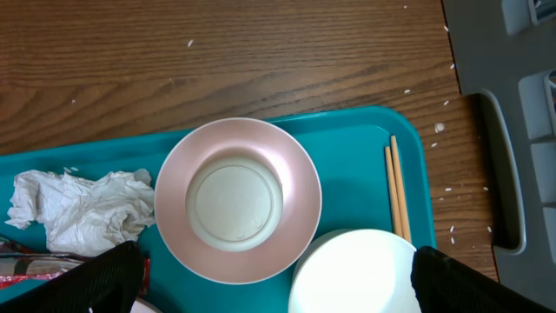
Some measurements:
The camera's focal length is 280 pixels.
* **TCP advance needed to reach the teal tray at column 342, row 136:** 17.2 cm
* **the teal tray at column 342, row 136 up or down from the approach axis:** down
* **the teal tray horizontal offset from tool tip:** 5.9 cm to the right
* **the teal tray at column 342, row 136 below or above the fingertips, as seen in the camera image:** above
